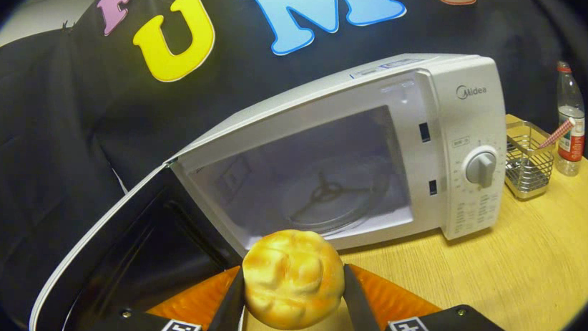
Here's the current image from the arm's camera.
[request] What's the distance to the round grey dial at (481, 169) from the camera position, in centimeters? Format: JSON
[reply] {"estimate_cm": 17}
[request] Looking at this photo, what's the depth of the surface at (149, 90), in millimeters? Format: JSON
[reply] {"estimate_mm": 595}
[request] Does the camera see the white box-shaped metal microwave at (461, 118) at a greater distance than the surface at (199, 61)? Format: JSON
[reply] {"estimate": false}
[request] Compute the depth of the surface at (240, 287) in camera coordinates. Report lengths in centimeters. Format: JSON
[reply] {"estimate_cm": 11}
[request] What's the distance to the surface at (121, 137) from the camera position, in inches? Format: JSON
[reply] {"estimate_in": 27}
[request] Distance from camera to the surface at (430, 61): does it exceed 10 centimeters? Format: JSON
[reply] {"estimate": true}
